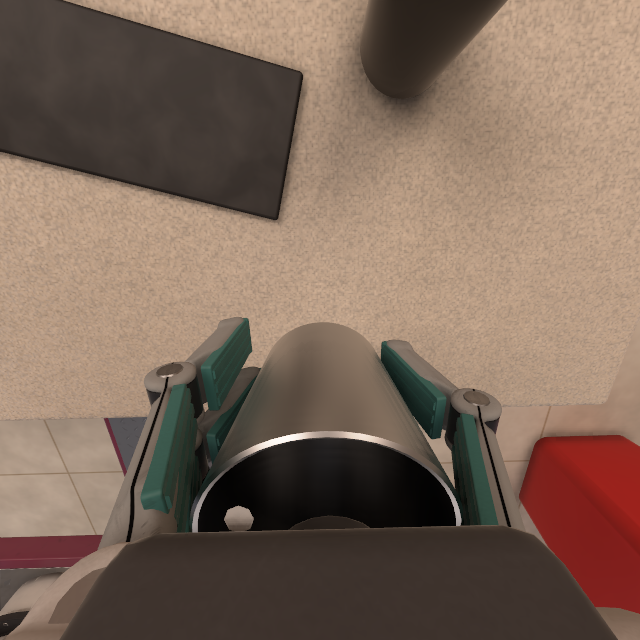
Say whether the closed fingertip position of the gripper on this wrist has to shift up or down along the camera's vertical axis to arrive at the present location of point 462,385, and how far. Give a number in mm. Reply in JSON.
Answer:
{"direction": "down", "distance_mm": 70}

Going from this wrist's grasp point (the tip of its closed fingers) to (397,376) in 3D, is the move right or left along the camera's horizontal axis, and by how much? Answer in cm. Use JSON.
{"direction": "right", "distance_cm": 3.3}

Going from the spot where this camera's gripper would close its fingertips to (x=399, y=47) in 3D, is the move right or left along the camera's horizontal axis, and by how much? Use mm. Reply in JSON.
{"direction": "right", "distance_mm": 57}

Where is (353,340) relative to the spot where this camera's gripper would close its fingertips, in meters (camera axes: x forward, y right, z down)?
(-0.012, 0.013, -0.015)

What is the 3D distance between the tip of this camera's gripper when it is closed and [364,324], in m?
0.247

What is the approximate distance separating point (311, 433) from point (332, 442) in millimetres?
89

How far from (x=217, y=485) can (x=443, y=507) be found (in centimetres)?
6.5

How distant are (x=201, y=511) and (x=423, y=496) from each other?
66mm

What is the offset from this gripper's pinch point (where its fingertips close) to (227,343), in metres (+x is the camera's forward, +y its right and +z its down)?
(-0.021, -0.037, -0.015)

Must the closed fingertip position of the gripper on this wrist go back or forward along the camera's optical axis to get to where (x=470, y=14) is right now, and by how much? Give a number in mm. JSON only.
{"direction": "forward", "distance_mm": 31}

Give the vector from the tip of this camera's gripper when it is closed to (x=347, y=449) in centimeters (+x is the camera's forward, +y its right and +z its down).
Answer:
(0.4, 1.2, 3.8)

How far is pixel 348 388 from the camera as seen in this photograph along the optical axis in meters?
0.078

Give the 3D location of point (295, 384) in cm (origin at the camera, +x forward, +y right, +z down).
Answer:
(8.1, -0.7, 1.9)

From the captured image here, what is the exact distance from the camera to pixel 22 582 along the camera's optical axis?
0.318 meters

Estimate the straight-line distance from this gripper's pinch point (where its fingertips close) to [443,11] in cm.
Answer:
21.4

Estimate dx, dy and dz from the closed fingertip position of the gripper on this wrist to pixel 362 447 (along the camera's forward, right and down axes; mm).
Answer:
(0, 19, 35)

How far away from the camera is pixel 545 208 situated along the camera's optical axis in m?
0.322

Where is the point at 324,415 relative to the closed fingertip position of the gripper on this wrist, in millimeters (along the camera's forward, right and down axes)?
(-65, 0, -2)

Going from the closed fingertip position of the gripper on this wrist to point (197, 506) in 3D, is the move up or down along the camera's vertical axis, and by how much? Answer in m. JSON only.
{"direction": "down", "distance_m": 0.021}

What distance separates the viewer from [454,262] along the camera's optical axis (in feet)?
1.125
